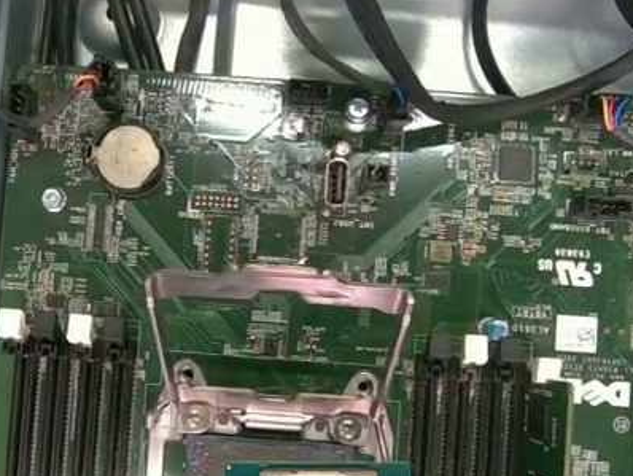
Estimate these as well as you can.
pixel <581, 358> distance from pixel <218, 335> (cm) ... 11.6
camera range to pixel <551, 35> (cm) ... 23.1
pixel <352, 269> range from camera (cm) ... 20.2
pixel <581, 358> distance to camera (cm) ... 20.2
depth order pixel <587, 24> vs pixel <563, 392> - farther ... pixel <587, 24>
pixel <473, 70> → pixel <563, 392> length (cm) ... 11.5
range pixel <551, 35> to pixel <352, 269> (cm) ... 11.1
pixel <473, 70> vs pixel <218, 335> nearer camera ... pixel <218, 335>
